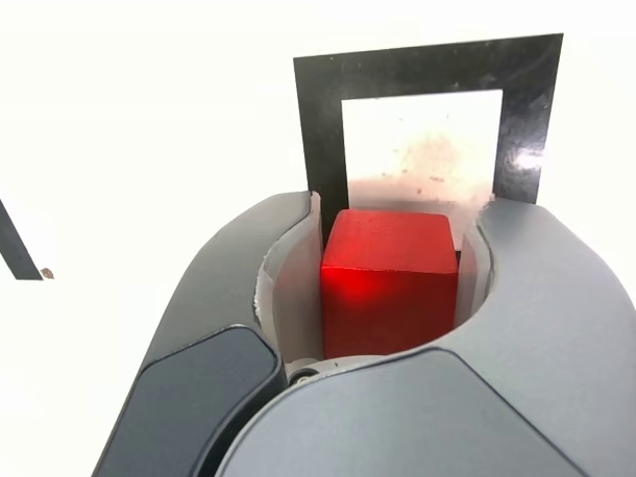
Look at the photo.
how far away is the spot at pixel (588, 71) from the camera in this shot
Answer in a sentence. I'd estimate 143 mm.
I'd like the distance from the camera to the cube. Answer in a sentence. Don't guess: give "NOT_FOUND" if it isn't shown. It's about 117 mm away.
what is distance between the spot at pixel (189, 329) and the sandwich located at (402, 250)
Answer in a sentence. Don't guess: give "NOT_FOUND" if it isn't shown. NOT_FOUND
What's the depth of the spot at pixel (562, 107) in this frame? Answer in a sentence. The spot at pixel (562, 107) sits about 150 mm away.
